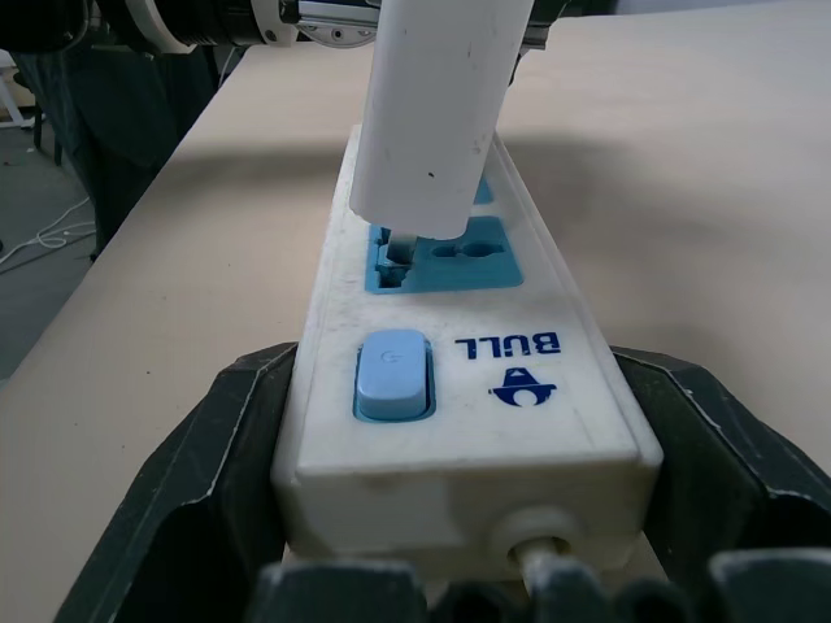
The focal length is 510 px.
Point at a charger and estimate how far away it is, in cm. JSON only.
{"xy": [436, 110], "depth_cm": 7.4}
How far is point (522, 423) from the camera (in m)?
0.071
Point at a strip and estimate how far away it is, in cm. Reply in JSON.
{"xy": [460, 388], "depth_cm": 7.7}
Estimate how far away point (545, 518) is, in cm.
7.0
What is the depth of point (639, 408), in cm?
7.3
